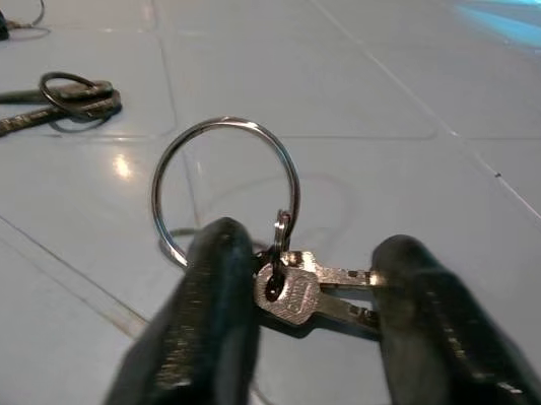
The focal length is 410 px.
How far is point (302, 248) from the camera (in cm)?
11.2
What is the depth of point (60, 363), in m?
0.087
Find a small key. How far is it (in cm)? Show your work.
Location: (301, 259)
Endpoints: (282, 258), (370, 287)
Size in pixels = sqrt((370 - 282)^2 + (287 - 258)^2) = 93 px
Physical size: about 2.5 cm
Depth = focal length * physical size / size in pixels = 410 * 2.5 / 93 = 11.0 cm
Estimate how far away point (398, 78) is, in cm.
21.3
